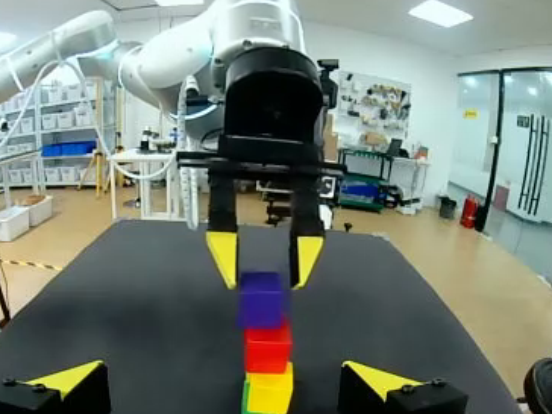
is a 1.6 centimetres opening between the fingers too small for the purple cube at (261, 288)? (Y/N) Y.
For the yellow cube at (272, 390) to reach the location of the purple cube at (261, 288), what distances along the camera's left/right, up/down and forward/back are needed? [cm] Left by 0.8 centimetres, up by 7.2 centimetres, forward by 0.2 centimetres.
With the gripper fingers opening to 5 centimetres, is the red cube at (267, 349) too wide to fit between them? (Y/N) N.
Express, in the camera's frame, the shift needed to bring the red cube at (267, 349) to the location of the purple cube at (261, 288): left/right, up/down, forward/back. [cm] Left by 0.5 centimetres, up by 4.1 centimetres, forward by 0.0 centimetres.
